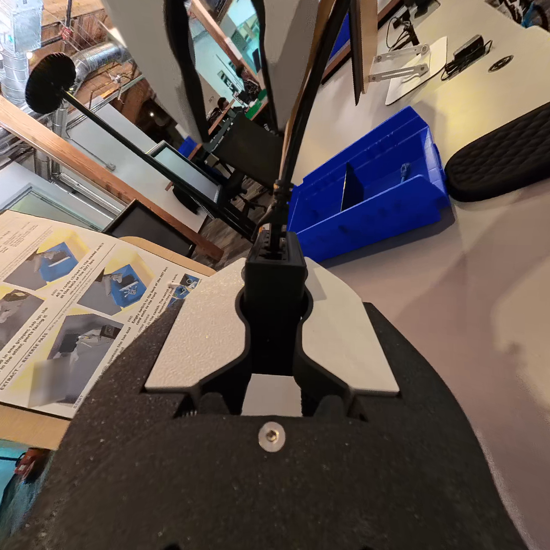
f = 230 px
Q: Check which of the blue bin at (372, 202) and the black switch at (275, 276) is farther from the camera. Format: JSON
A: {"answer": "blue bin"}
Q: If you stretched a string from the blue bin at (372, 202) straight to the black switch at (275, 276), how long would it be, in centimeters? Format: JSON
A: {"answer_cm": 31.6}
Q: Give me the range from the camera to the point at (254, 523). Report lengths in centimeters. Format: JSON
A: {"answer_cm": 3.8}
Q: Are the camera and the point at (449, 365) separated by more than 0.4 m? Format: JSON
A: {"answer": false}
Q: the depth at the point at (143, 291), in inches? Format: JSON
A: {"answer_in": 16.8}
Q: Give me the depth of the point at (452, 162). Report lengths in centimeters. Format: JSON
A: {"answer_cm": 37.9}
